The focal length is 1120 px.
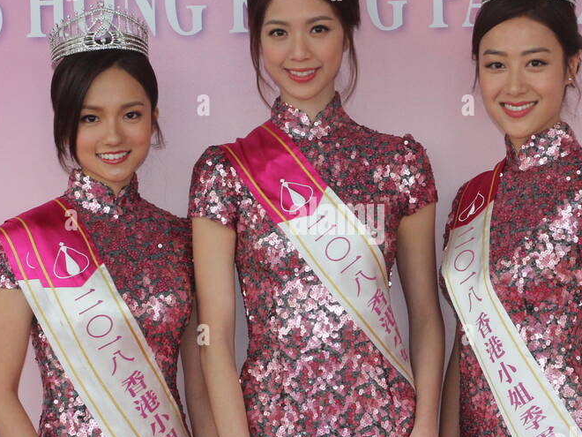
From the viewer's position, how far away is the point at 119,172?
6.48 ft

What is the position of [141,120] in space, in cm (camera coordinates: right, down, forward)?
(-26, -17, 200)

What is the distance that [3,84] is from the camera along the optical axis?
7.96 feet

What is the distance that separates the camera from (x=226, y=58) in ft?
7.88

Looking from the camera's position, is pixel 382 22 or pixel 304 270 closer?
pixel 304 270

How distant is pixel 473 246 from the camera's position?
1889mm

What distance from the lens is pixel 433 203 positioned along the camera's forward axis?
1.93 metres

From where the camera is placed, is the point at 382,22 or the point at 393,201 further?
the point at 382,22

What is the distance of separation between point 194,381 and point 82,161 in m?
0.43

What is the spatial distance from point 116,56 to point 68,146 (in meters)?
0.18

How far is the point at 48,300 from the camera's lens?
1.89 m

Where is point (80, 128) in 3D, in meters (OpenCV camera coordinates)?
(-0.36, -0.16, 1.97)

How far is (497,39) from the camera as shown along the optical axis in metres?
1.88

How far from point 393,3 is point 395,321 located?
31.0 inches

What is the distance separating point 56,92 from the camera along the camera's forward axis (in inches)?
78.2

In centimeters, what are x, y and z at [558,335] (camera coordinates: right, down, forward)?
(43, 19, 179)

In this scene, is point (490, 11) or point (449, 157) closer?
point (490, 11)

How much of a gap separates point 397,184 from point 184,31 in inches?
28.6

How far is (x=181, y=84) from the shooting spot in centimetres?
240

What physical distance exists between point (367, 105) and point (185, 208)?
442 millimetres

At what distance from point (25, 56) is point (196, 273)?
0.80m
